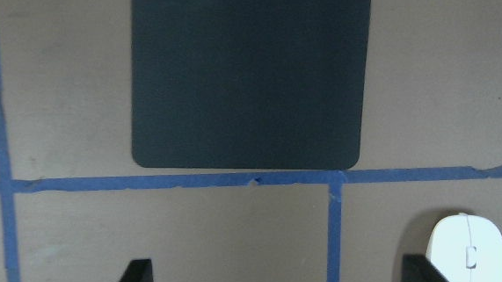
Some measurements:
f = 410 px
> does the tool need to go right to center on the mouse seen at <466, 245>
Yep
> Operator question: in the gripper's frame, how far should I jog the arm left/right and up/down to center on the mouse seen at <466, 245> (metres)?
right: 0.146; down: 0.047
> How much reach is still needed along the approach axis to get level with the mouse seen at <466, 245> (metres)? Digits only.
0.127
